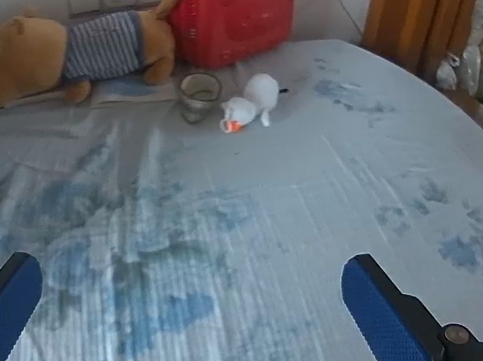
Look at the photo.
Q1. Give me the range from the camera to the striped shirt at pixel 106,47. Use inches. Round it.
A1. 26 in

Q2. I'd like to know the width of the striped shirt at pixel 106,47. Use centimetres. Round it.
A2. 15 cm

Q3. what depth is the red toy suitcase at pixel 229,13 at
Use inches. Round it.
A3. 27 in

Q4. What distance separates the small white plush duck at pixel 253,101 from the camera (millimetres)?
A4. 637 mm

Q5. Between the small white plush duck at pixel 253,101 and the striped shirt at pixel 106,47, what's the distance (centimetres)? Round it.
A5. 29 cm

